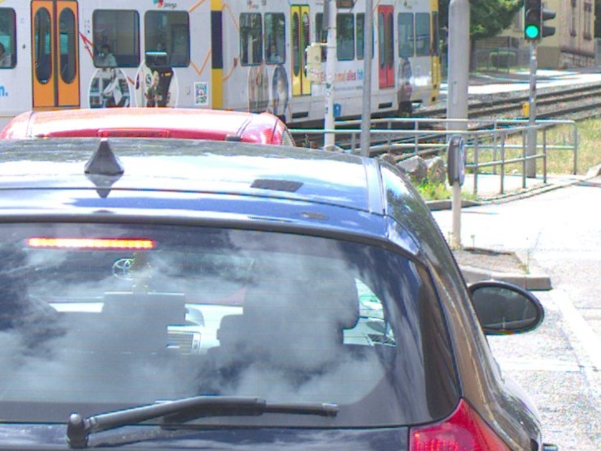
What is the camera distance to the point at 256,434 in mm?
4440

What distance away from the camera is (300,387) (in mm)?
5076

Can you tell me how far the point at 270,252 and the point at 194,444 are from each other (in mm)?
399

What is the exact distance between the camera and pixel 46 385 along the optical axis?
5.03 m

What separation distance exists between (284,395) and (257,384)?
0.13 metres

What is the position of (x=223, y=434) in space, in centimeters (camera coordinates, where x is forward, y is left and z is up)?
(438, 12, -32)

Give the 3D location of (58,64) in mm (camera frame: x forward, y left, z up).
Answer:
(53465, 4551, 3010)

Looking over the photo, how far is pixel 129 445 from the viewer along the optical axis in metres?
4.37

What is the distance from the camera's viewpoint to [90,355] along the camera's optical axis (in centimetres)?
503

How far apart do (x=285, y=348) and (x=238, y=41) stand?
52688mm

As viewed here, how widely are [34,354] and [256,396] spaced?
793 millimetres

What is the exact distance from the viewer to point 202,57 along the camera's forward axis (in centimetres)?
5797

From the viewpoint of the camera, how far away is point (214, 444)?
174 inches

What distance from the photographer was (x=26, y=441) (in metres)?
4.46

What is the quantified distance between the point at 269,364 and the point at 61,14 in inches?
1926

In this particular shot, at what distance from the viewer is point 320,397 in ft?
16.4

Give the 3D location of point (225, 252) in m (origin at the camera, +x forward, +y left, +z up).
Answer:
(4.68, 0.12, -0.04)
